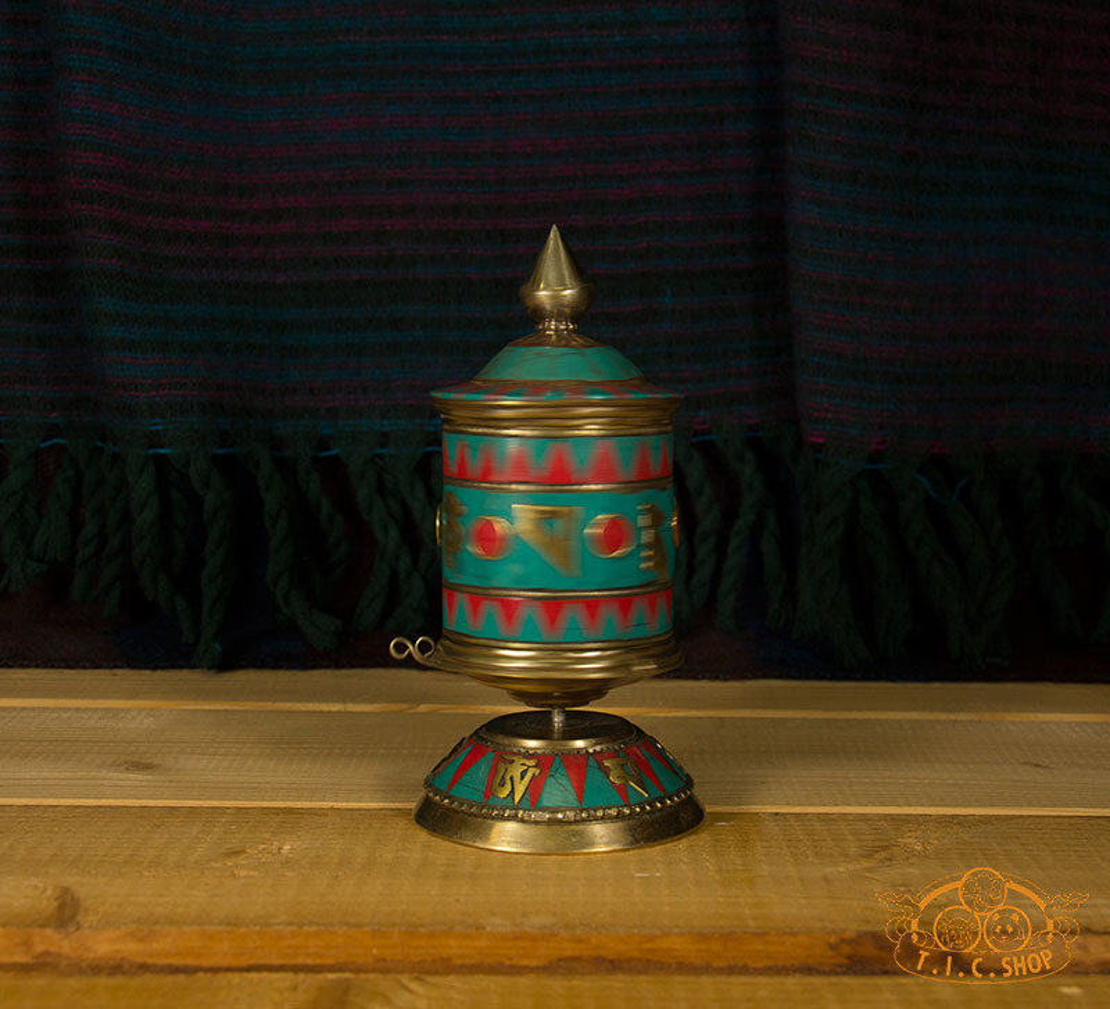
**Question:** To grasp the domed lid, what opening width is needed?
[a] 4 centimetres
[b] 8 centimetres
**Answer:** b

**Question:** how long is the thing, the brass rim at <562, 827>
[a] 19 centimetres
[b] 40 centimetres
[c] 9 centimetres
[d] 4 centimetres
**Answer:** c

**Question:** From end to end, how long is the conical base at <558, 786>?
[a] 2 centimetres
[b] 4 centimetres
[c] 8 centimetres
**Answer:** c

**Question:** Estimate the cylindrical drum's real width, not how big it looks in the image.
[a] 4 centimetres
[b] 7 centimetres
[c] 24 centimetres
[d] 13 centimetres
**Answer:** b

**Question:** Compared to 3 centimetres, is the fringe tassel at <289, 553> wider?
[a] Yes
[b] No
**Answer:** b

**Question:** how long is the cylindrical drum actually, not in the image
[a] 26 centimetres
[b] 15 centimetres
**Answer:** b

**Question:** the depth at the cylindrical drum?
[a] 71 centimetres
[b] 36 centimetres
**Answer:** a

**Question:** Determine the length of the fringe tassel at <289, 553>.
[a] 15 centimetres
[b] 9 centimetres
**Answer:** b

